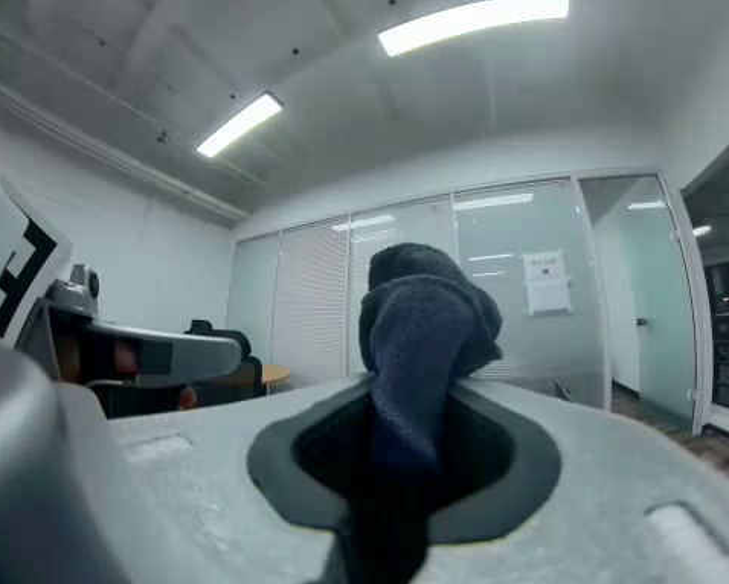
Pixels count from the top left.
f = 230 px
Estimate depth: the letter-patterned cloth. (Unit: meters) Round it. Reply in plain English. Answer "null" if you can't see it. null
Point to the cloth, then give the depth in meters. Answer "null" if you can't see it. 424,336, 0.1 metres
